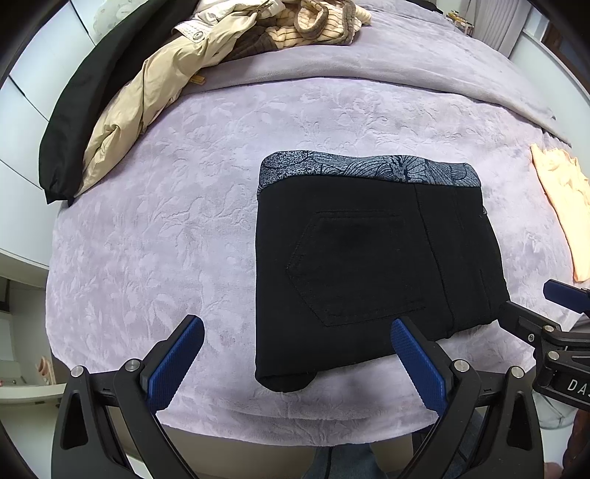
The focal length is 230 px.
Work out how far the lilac floral-embossed plush bedspread @ 155,228 is from the camera's viewpoint. Roughly is fine.
~0.28 m
The surface at 233,369 from the lilac floral-embossed plush bedspread @ 155,228, distance? Roughly is fine.
~0.22 m
how far away is the surface at 483,304 from the camera in this shot
Roughly is fine.
~0.17 m
Taking 0.3 m as the threshold, is the surface at 233,369 beyond it from the camera?
No
What's the range from the camera to the surface at 372,440? Roughly is fine.
~0.18 m
